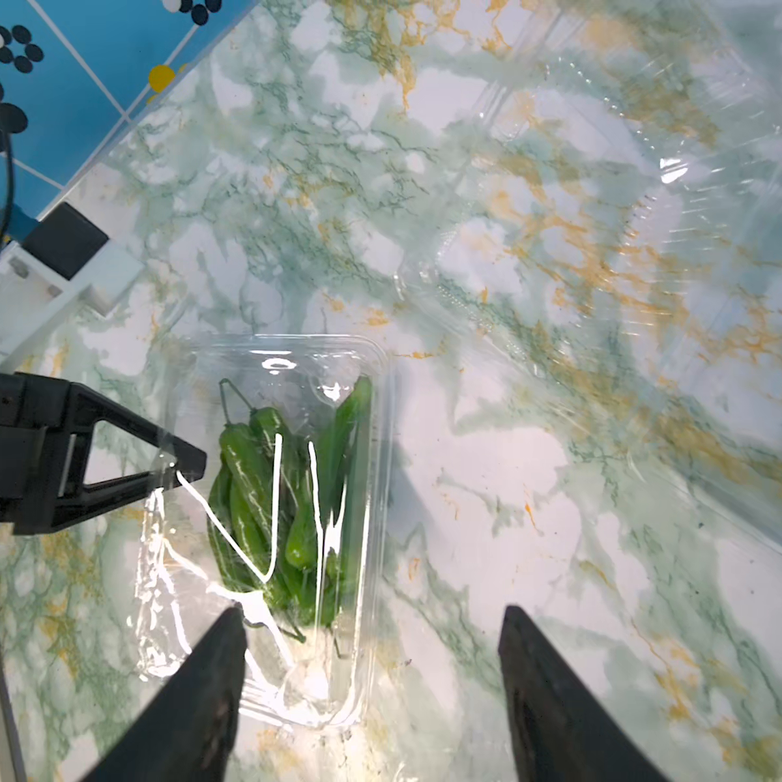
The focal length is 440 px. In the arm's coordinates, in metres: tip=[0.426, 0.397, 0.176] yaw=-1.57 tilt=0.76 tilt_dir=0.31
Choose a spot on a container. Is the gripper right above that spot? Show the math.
Container: at (307, 680)
Spot straight below the gripper: (437, 557)
Error right in the picture ~ -0.077 m
Error up in the picture ~ -0.065 m
Picture right, in the arm's axes = (cos(yaw), sin(yaw)) = (cos(-1.57), sin(-1.57)) = (0.001, -1.000)
Picture up, in the arm's axes = (-sin(yaw), cos(yaw)) = (1.000, 0.001)
Move = error right * picture right + error up * picture up = -0.077 * (0.001, -1.000) + (-0.065) * (1.000, 0.001) = (-0.065, 0.077) m
New position = tip + move = (0.426, 0.397) + (-0.065, 0.077) = (0.361, 0.474) m
Length of the move = sqrt((-0.065)**2 + 0.077**2) = 0.101 m
Lined up (within 0.02 m)? 0.101 >= 0.02, so no
